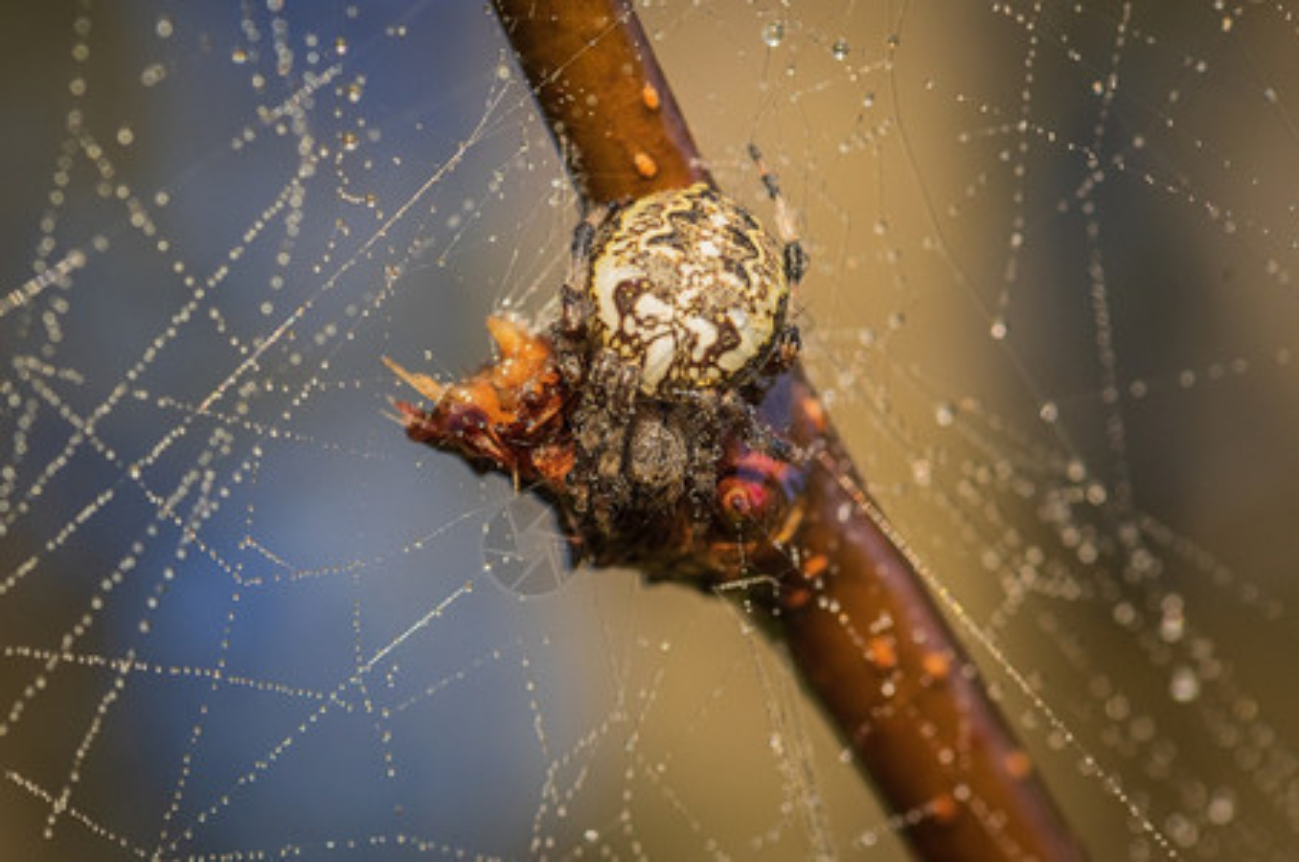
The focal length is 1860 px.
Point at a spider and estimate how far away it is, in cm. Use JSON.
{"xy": [671, 349], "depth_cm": 6.2}
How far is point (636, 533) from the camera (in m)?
0.07
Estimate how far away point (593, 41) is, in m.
0.07
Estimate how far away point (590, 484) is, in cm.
6.9
